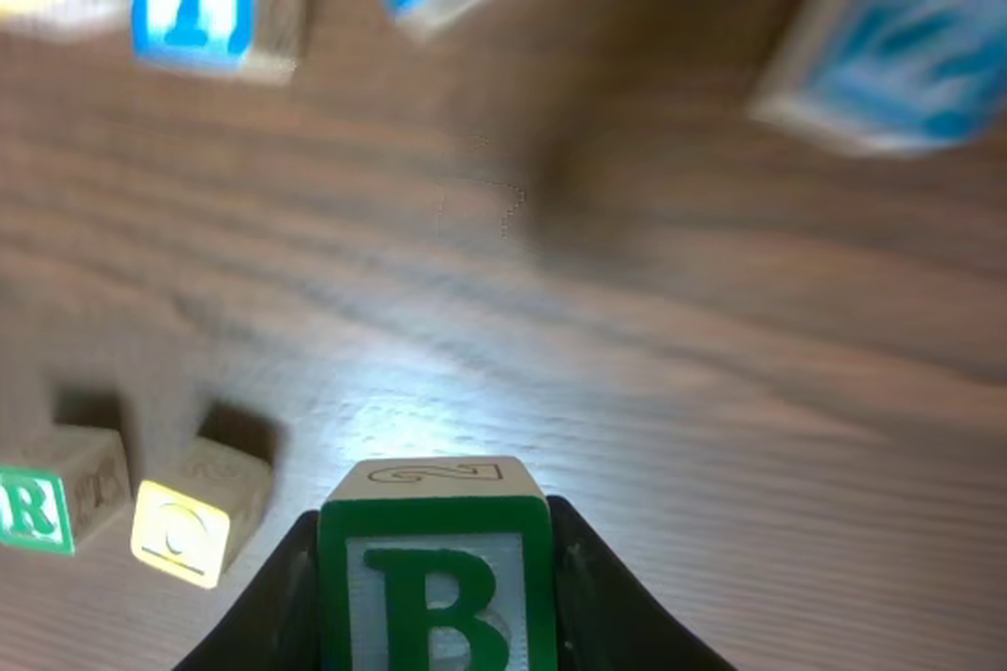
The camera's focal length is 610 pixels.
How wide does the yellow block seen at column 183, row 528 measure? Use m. 0.030 metres wide.
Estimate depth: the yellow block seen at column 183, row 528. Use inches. The camera is 7.2 inches from the yellow block seen at column 183, row 528.
